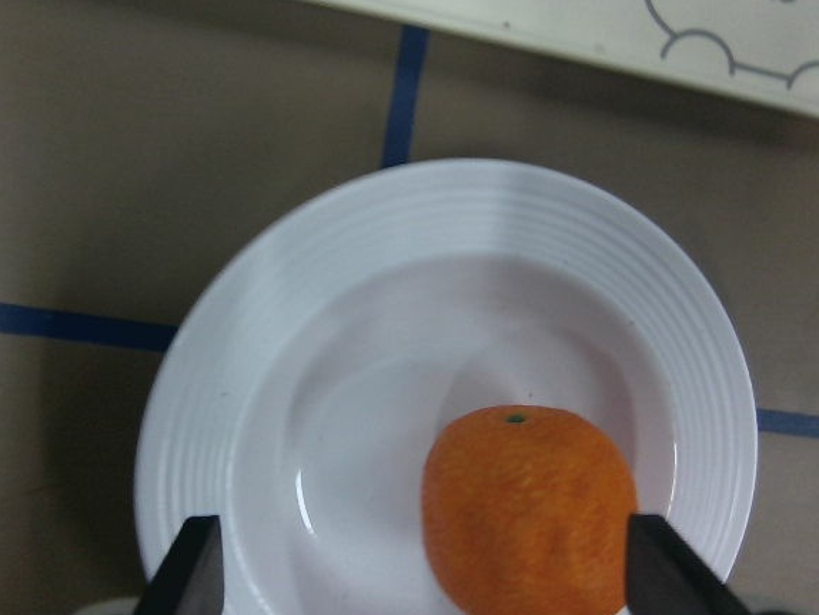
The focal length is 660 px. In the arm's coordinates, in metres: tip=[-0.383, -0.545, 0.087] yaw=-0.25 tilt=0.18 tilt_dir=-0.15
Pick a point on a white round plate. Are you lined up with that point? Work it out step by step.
White round plate: at (434, 291)
Where the gripper would land: (362, 430)
Error right in the picture ≈ 0.024 m
Error up in the picture ≈ 0.052 m
Picture right, in the arm's axes = (cos(yaw), sin(yaw)) = (cos(-0.25), sin(-0.25)) = (0.969, -0.247)
Picture up, in the arm's axes = (-sin(yaw), cos(yaw)) = (0.247, 0.969)
Move = error right · picture right + error up · picture up = 0.024 · (0.969, -0.247) + 0.052 · (0.247, 0.969) = (0.036, 0.044) m
New position = tip + move = (-0.383, -0.545) + (0.036, 0.044) = (-0.347, -0.501) m
Distance to move = √(0.036² + 0.044²) = 0.057 m
Lined up (within 0.02 m)? 0.057 ≥ 0.02, so no
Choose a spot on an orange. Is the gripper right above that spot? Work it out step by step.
Orange: at (528, 488)
Where the gripper would land: (362, 430)
Error right in the picture ≈ 0.040 m
Error up in the picture ≈ -0.004 m
Picture right, in the arm's axes = (cos(yaw), sin(yaw)) = (cos(-0.25), sin(-0.25)) = (0.969, -0.247)
Picture up, in the arm's axes = (-sin(yaw), cos(yaw)) = (0.247, 0.969)
Move = error right · picture right + error up · picture up = 0.040 · (0.969, -0.247) + (-0.004) · (0.247, 0.969) = (0.038, -0.014) m
New position = tip + move = (-0.383, -0.545) + (0.038, -0.014) = (-0.345, -0.559) m
Distance to move = √(0.038² + (-0.014)²) = 0.040 m
Lined up (within 0.02 m)? 0.040 ≥ 0.02, so no
